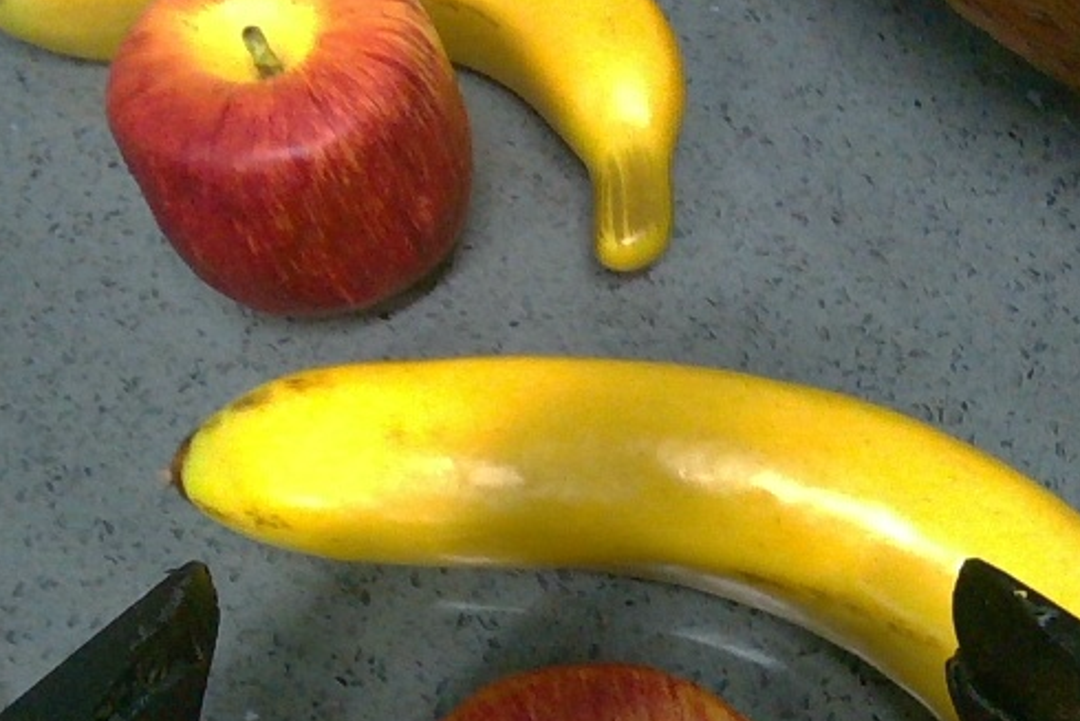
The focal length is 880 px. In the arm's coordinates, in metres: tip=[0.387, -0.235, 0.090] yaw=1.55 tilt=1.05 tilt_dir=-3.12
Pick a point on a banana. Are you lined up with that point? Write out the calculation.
Banana: pixel (530, 3)
Spot straight below the gripper: (559, 697)
Error right in the picture ≈ -0.003 m
Error up in the picture ≈ 0.144 m
Picture right, in the arm's axes = (cos(yaw), sin(yaw)) = (cos(1.55), sin(1.55)) = (0.021, 1.000)
Picture up, in the arm's axes = (-sin(yaw), cos(yaw)) = (-1.000, 0.021)
Move = error right × picture right + error up × picture up = -0.003 × (0.021, 1.000) + 0.144 × (-1.000, 0.021) = (-0.144, 0.000) m
Target = tip + move = (0.387, -0.235) + (-0.144, 0.000) = (0.243, -0.235) m
Length of the move = √((-0.144)² + 0.000²) = 0.144 m
Lined up (within 0.02 m)? 0.144 ≥ 0.02, so no
